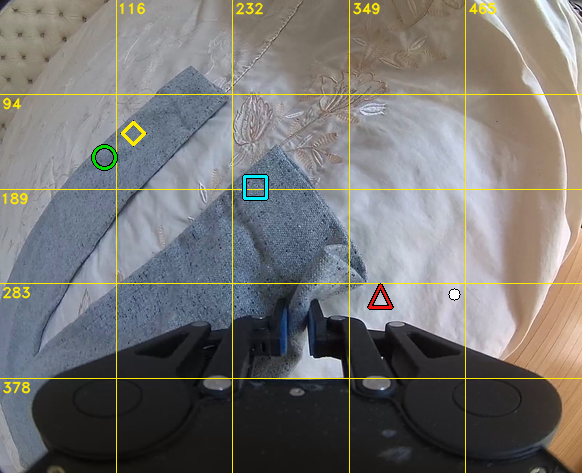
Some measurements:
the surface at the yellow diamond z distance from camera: 26 centimetres
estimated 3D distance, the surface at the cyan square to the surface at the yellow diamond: 21 centimetres
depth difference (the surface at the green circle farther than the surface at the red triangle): 12 centimetres
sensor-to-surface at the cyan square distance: 18 centimetres
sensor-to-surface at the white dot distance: 15 centimetres
